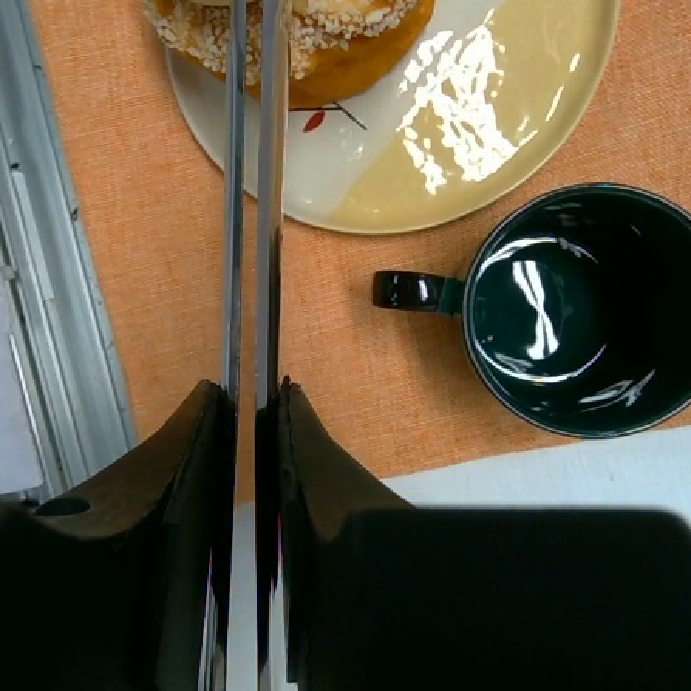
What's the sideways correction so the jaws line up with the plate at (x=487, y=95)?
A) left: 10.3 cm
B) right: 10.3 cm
B
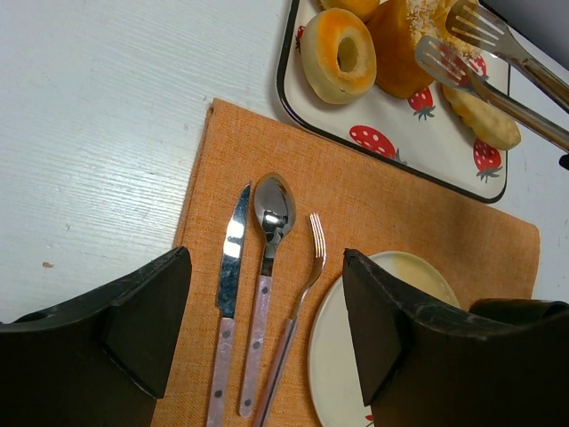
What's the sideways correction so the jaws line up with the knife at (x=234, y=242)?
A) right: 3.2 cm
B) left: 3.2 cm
B
